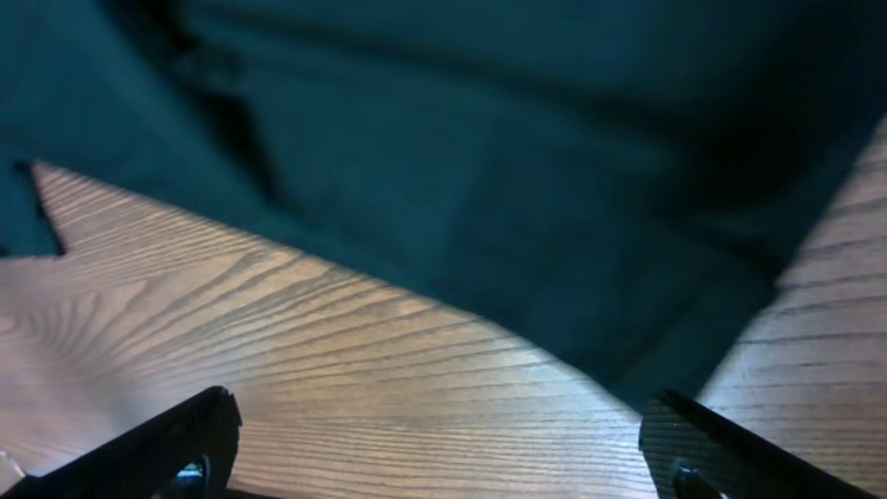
- Need the left-right offset of the black fabric at (x=568, y=160) wrt the fingertips.
- Right 0.042 m.
- Should the arm shift up or down, in the image from its camera, to be aimed at the black fabric at (x=568, y=160)?
- Up.
- In the direction the gripper is pointing, how far off is the black fabric at (x=568, y=160)?
- 0.074 m.
